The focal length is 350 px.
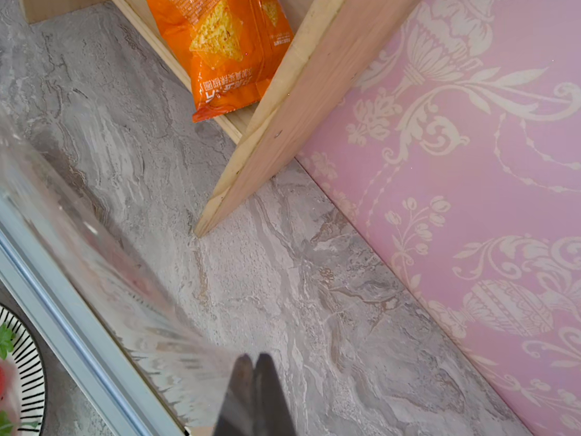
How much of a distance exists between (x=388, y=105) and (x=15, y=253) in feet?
1.382

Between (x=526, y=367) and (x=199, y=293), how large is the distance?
0.438 metres

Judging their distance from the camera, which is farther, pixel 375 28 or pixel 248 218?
pixel 248 218

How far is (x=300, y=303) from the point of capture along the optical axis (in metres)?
0.489

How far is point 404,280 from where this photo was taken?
0.586 m

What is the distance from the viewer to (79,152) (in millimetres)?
419

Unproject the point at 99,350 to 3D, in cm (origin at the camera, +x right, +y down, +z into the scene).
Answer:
(-16.9, 10.7, 30.4)

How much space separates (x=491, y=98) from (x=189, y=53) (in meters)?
0.297

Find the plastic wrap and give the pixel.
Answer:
(73, 237)

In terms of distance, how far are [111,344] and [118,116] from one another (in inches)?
11.60

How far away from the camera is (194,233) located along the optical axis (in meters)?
0.453

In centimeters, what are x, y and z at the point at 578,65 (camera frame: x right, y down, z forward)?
(23.6, -12.0, 31.0)

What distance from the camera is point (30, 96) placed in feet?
1.356

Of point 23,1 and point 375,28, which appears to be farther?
point 23,1

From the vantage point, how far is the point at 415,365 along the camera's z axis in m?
0.534

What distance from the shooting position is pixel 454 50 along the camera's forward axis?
0.357 meters

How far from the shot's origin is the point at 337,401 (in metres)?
0.467

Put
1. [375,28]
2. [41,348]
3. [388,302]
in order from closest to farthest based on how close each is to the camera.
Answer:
1. [375,28]
2. [41,348]
3. [388,302]
